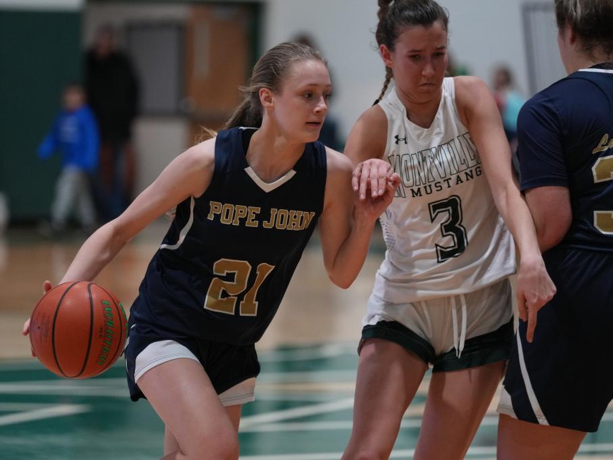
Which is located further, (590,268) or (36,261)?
(36,261)

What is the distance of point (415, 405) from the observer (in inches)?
446

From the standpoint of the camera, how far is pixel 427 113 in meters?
6.66

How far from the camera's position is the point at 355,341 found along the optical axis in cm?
1476

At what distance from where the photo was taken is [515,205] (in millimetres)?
5920

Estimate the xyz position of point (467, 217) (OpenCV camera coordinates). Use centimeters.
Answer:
(55, -4, 662)

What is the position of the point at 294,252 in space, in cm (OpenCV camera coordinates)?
(-4, 7, 650)

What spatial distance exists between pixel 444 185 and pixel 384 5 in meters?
0.68

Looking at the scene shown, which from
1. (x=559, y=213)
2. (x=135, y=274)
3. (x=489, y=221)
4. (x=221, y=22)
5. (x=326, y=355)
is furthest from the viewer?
(x=221, y=22)

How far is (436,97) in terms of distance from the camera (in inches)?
261

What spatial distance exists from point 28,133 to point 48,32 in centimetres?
148

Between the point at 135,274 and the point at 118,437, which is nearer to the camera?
the point at 118,437

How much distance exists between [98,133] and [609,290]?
24.4 metres

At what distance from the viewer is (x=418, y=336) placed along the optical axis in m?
6.62

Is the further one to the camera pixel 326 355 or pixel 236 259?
pixel 326 355

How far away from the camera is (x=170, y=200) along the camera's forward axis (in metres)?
6.18

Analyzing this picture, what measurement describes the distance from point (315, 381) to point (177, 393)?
6.51m

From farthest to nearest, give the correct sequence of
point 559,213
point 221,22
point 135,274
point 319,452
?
1. point 221,22
2. point 135,274
3. point 319,452
4. point 559,213

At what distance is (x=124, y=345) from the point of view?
21.8 feet

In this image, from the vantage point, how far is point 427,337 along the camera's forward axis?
665cm

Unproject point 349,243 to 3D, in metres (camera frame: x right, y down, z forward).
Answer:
(0.14, 0.05, 6.46)

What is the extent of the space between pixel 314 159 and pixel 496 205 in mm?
633

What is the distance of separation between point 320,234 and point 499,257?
627 mm
